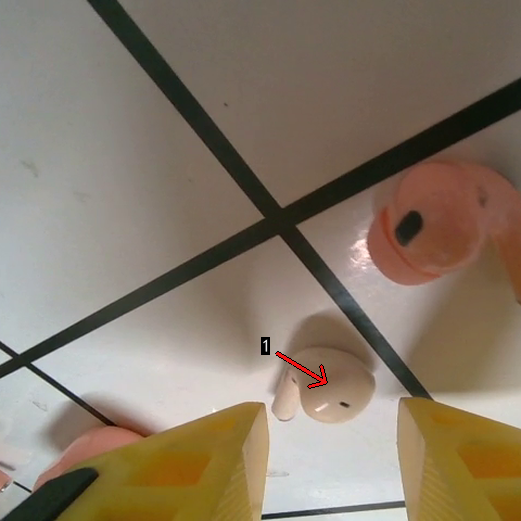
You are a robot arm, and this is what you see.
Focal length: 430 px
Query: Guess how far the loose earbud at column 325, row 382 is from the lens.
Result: 0.091 m
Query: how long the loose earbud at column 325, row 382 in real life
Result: 0.023 m
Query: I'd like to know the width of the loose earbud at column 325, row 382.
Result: 0.016 m
